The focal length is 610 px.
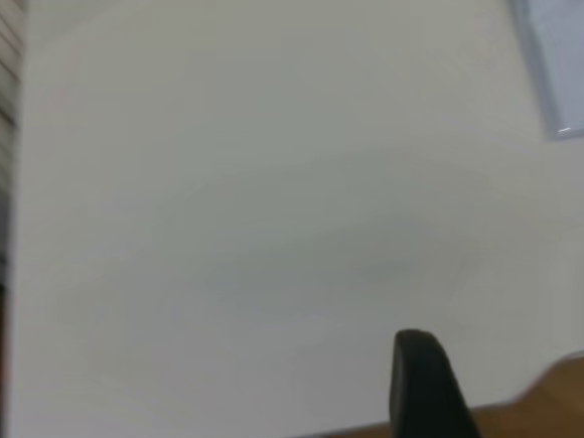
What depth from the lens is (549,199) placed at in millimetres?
473

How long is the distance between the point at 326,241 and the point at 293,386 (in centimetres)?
11.6

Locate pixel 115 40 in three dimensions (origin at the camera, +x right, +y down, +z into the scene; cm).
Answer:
(-17.5, -17.7, 61.9)

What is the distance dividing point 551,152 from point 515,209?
5.8cm

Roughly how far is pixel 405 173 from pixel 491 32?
154mm

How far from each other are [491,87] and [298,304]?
244 millimetres

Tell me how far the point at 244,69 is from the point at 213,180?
0.116 m

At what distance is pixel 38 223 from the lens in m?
0.546

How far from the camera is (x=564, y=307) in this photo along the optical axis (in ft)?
1.438

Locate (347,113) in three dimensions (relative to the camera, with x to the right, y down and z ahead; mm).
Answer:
(48, -92, 537)

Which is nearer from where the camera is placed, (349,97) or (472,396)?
(472,396)

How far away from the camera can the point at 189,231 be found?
517mm

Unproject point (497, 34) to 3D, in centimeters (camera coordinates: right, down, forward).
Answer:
(17.8, -15.9, 54.3)

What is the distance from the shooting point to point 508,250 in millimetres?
462

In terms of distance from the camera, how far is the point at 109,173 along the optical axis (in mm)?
555

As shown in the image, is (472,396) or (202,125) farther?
(202,125)

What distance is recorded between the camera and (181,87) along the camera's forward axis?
1.905 ft

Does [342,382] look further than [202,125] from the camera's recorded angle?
No

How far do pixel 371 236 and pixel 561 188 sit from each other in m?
0.147

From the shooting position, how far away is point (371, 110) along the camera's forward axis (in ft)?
1.752

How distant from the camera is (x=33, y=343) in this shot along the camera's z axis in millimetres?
499
